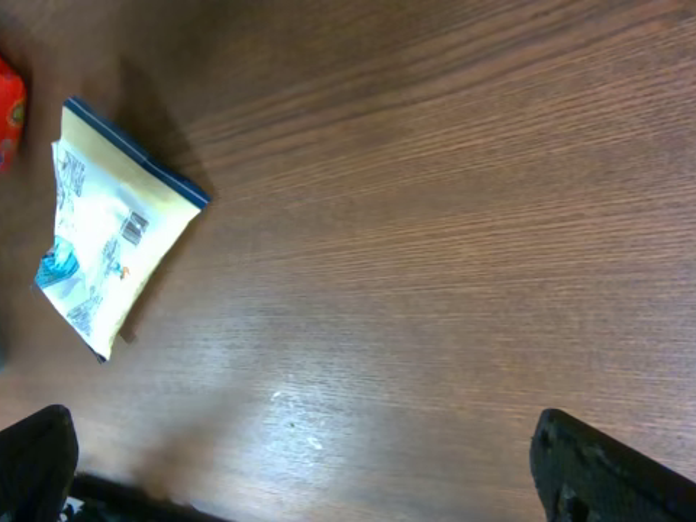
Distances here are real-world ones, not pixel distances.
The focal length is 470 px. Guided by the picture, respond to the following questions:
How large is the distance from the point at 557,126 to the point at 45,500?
9.21 inches

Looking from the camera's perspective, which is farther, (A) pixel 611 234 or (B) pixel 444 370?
(B) pixel 444 370

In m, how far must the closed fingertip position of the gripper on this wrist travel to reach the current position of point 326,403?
0.252

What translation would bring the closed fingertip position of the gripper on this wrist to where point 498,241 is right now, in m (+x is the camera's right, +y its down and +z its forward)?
(0.086, -0.045, 0.157)

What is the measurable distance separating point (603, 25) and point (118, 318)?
1.330 feet

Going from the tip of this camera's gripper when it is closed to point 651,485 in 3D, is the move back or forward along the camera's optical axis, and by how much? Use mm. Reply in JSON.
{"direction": "back", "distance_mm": 26}

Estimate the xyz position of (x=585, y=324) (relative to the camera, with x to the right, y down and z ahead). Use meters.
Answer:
(0.115, 0.031, 0.242)

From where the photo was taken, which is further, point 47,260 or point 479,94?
point 47,260

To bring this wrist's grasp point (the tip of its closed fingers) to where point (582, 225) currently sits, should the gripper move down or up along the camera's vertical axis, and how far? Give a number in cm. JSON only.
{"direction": "up", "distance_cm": 5.1}

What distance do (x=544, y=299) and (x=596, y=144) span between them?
0.078 meters

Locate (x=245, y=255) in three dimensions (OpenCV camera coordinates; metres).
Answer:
(-0.075, -0.004, 0.339)

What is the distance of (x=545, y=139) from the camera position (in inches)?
9.00

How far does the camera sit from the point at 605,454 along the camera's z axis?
7.8cm

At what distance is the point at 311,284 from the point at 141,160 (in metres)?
0.160

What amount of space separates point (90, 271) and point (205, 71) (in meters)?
0.214

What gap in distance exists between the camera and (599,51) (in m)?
0.210

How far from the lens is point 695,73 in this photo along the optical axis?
19.8 cm

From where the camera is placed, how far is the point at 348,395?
0.325 meters

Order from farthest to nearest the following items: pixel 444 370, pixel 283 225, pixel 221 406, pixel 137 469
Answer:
1. pixel 137 469
2. pixel 221 406
3. pixel 283 225
4. pixel 444 370

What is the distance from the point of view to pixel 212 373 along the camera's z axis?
39.2 centimetres

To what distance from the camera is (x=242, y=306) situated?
0.353 meters

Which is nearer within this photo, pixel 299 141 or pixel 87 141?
pixel 299 141

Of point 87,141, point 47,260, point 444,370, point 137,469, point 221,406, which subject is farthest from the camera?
point 137,469

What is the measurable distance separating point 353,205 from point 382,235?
0.084 ft

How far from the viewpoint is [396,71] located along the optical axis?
0.252 meters

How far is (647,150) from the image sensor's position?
0.212 m

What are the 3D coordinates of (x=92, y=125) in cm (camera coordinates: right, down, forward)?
(-19.5, -10.4, 34.0)
